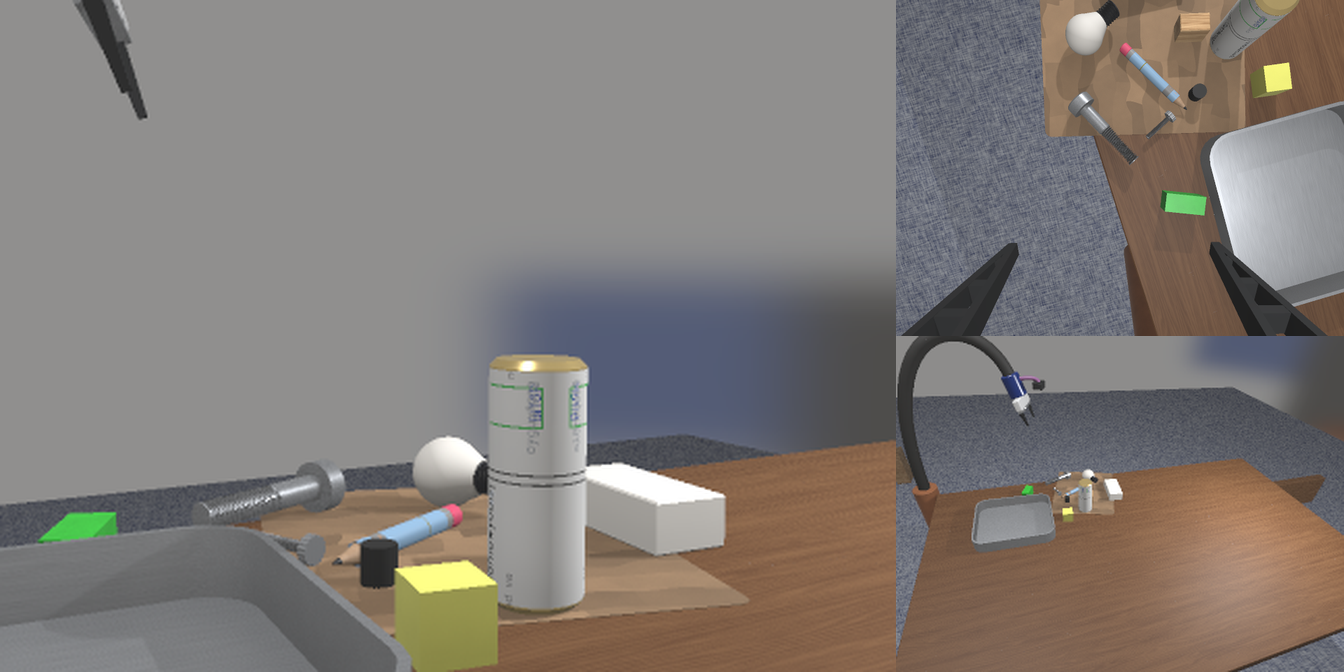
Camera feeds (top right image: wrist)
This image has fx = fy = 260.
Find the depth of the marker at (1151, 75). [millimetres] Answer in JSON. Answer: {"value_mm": 397}
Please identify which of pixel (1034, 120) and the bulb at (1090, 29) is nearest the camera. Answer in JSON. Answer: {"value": "bulb at (1090, 29)"}
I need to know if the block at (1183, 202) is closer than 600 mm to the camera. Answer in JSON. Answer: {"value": true}
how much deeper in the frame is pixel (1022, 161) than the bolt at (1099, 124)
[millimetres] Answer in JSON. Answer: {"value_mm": 955}
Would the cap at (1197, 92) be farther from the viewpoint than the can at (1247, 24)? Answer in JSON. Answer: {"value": true}
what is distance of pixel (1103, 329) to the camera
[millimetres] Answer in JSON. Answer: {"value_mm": 1381}
